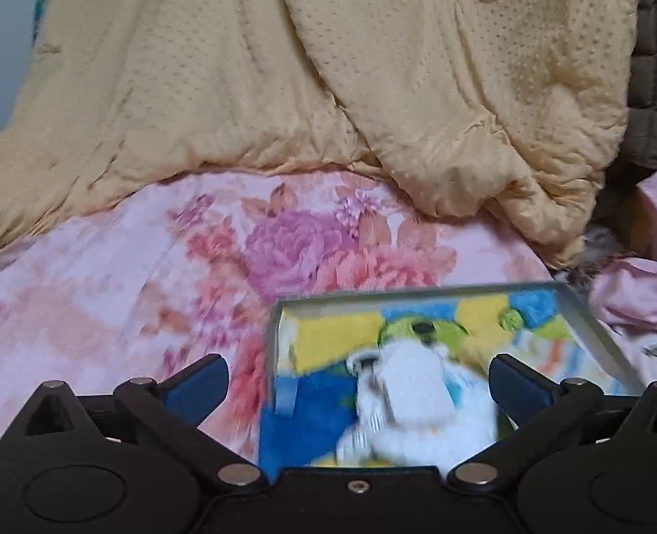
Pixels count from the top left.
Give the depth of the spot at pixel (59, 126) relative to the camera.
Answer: 0.583 metres
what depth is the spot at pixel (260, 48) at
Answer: 0.577 metres
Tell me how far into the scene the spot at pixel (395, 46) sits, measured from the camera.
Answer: 0.632 metres
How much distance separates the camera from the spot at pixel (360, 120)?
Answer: 0.545 metres
